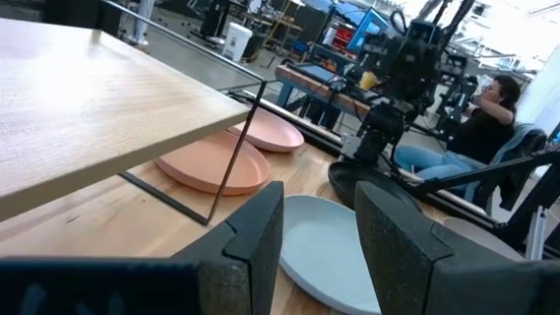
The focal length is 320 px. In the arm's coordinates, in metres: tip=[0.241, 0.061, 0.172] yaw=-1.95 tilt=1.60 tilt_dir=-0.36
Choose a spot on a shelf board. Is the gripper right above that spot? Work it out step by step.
Shelf board: at (77, 98)
Going straight down, the gripper lands at: (274, 297)
Error right in the picture ≈ -0.137 m
Error up in the picture ≈ 0.088 m
Picture right, in the arm's axes = (cos(yaw), sin(yaw)) = (cos(-1.95), sin(-1.95)) = (-0.370, -0.929)
Picture up, in the arm's axes = (-sin(yaw), cos(yaw)) = (0.929, -0.370)
Move = error right × picture right + error up × picture up = -0.137 × (-0.370, -0.929) + 0.088 × (0.929, -0.370) = (0.132, 0.095) m
Goal = tip + move = (0.241, 0.061) + (0.132, 0.095) = (0.373, 0.156) m
Distance to move = √(0.132² + 0.095²) = 0.163 m
Lined up (within 0.02 m)? 0.163 ≥ 0.02, so no
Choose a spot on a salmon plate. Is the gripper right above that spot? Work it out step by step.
Salmon plate: at (215, 169)
Going straight down, the gripper lands at: (274, 297)
Error right in the picture ≈ -0.071 m
Error up in the picture ≈ 0.345 m
Picture right, in the arm's axes = (cos(yaw), sin(yaw)) = (cos(-1.95), sin(-1.95)) = (-0.370, -0.929)
Picture up, in the arm's axes = (-sin(yaw), cos(yaw)) = (0.929, -0.370)
Move = error right × picture right + error up × picture up = -0.071 × (-0.370, -0.929) + 0.345 × (0.929, -0.370) = (0.347, -0.062) m
Goal = tip + move = (0.241, 0.061) + (0.347, -0.062) = (0.588, -0.001) m
Distance to move = √(0.347² + (-0.062)²) = 0.352 m
Lined up (within 0.02 m)? 0.352 ≥ 0.02, so no
